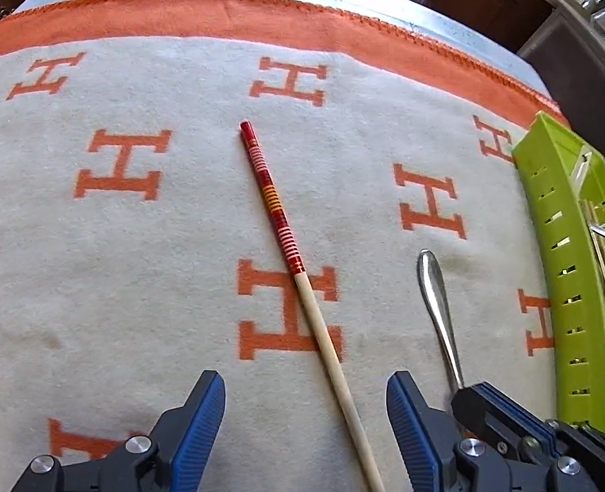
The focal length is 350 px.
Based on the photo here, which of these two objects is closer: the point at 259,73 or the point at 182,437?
the point at 182,437

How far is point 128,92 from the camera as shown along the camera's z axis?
17.6 cm

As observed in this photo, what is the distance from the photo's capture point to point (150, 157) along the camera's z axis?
6.37 inches

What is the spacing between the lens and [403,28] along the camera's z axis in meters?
0.288

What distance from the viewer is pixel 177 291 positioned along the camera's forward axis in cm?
14.0

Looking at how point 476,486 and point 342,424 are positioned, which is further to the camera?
point 342,424

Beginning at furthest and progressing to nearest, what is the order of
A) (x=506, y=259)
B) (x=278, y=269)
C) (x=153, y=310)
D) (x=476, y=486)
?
(x=506, y=259)
(x=278, y=269)
(x=153, y=310)
(x=476, y=486)

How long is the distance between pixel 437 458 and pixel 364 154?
16.6 cm

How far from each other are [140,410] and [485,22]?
41.84 inches

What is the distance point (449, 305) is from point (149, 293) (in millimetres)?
149

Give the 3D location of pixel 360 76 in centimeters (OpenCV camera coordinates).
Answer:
(4.2, -12.4, 22.7)

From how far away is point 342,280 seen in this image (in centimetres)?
16.1

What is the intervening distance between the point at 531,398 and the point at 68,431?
0.817 ft

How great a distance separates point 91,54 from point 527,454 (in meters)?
0.330

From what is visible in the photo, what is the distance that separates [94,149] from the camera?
15.6 cm

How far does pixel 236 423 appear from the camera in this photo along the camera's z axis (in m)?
0.124

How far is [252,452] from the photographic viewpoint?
0.121m

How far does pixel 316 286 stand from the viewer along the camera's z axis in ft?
0.514

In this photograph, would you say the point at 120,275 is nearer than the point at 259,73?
Yes

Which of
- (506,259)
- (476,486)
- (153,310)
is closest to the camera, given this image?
(476,486)

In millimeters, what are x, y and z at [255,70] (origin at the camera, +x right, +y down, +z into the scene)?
(-30, -116, 205)

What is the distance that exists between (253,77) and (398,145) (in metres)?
0.101

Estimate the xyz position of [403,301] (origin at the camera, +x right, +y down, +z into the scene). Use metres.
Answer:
(0.050, 0.027, 0.165)
